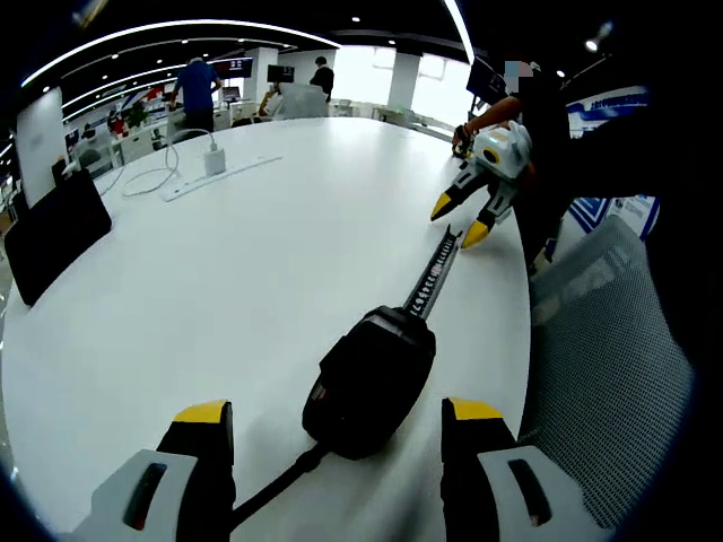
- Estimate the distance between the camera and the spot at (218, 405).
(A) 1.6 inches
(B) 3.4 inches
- B
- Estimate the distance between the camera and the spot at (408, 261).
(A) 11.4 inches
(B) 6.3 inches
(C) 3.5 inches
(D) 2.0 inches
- A
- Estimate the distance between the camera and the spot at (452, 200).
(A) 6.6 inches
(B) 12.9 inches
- B
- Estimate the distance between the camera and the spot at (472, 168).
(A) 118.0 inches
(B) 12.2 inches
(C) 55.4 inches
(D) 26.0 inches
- B
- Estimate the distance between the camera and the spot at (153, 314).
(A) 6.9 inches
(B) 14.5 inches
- A
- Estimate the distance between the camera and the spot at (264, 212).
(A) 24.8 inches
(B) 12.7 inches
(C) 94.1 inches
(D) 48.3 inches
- B
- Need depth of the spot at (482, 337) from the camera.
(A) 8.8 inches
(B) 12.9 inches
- A
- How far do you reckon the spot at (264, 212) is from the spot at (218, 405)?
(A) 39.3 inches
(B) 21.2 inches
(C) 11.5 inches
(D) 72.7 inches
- C
